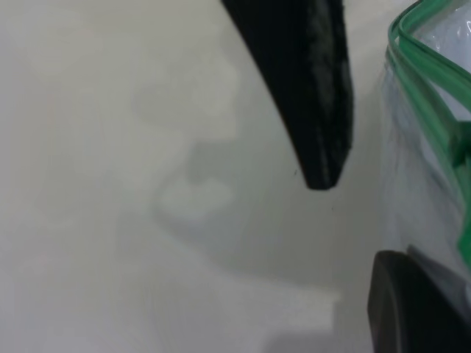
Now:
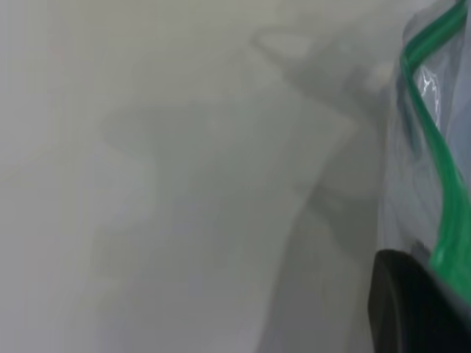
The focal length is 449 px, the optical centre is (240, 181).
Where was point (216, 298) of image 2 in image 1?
out of view
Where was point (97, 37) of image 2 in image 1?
[47, 172]
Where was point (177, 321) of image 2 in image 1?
out of view
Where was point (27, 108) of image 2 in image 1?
[0, 291]
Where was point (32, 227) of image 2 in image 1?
out of view
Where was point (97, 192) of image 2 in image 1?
out of view
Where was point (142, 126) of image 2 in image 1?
[126, 269]
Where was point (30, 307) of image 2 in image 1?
out of view
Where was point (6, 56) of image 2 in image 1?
out of view
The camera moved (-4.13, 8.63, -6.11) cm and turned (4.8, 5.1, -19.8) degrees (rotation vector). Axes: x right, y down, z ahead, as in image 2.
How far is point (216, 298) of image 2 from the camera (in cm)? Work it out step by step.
Match in image 1: out of view, so can't triangulate
Estimated depth ≈ 26.4 cm
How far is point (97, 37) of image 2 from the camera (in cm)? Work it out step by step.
Match in image 1: (47, 172)
Lens distortion: small
With the camera's turn undone = (47, 172) rotated by (-4.8, -5.1, 19.8) degrees = (8, 135)
Shift in y = 135 - 37 = 98 px
Pixels from centre = 135 - 181 = -46 px
Depth = (focal length × move down - pixels from centre × move ahead) / shift = (449 × 8.63 - (-46) × (-6.11)) / 98 = (3874.87 - 281.06) / 98 = 3593.81 / 98 = 36.7 cm
